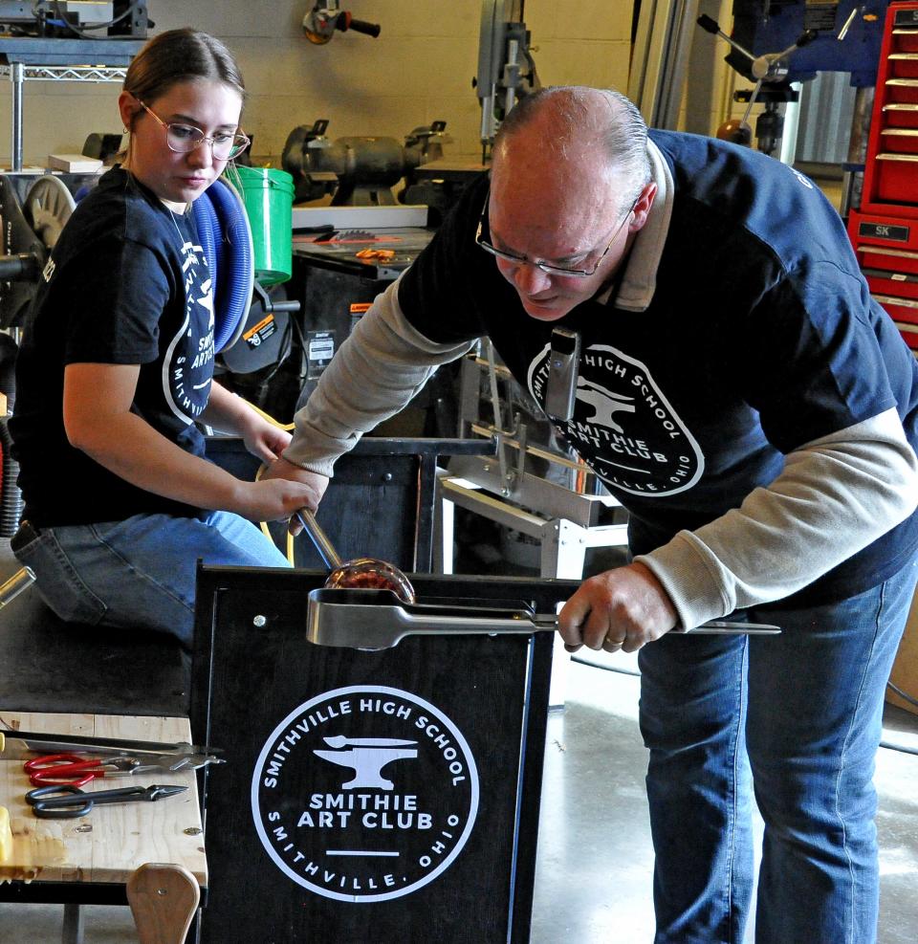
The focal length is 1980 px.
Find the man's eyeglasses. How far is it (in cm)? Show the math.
Pixel: (542, 265)
Edge pixels: (475, 242), (607, 253)
Apparent size = sqrt((607 - 475)**2 + (253 - 242)**2) = 132 px
Actual size ~ 15.4 cm
Depth = focal length * actual size / apparent size = 1980 * 15.4 / 132 = 231.0 cm
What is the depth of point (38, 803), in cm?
222.6
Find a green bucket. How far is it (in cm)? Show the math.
Pixel: (268, 219)
Edge pixels: (260, 167), (277, 282)
Apparent size = sqrt((277 - 260)**2 + (282 - 167)**2) = 116 px
Actual size ~ 26.6 cm
Depth = focal length * actual size / apparent size = 1980 * 26.6 / 116 = 454.0 cm
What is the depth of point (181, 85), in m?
2.807
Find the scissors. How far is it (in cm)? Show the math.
Pixel: (87, 801)
Edge pixels: (28, 802), (186, 789)
Apparent size = sqrt((186 - 28)**2 + (802 - 789)**2) = 159 px
Actual size ~ 18.0 cm
Depth = focal length * actual size / apparent size = 1980 * 18.0 / 159 = 224.2 cm
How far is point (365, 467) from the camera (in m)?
3.320
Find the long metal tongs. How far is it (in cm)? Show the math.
Pixel: (440, 619)
Edge pixels: (310, 615), (780, 630)
Apparent size = sqrt((780 - 310)**2 + (630 - 615)**2) = 470 px
Actual size ~ 52.6 cm
Depth = focal length * actual size / apparent size = 1980 * 52.6 / 470 = 221.6 cm
